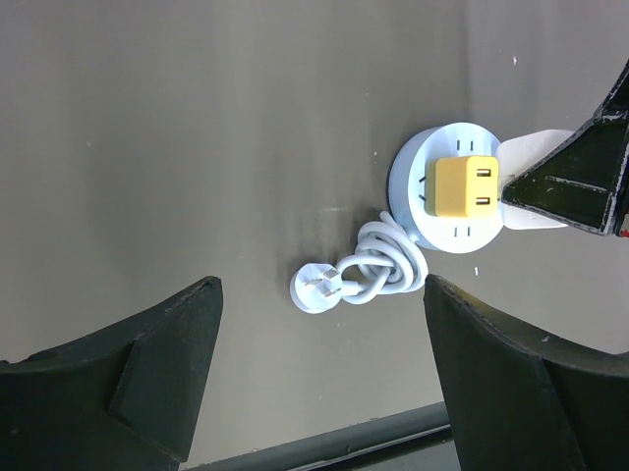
What is the fingertip distance to the yellow plug?
Answer: about 14.0 centimeters
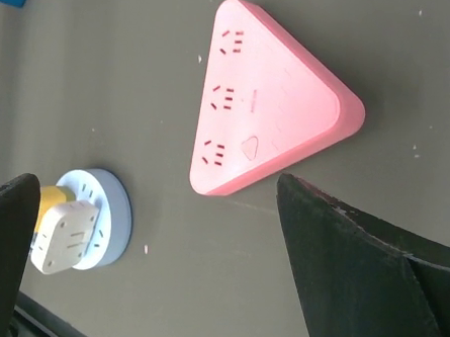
What is the fingertip distance to the pink power strip?
Answer: about 13.4 centimeters
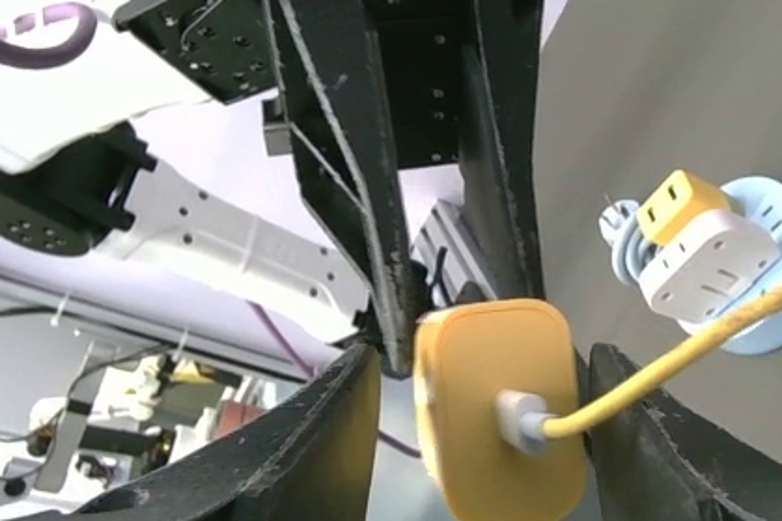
What is the fingertip distance to the yellow plug at pixel 682,197?
Answer: about 28.1 centimeters
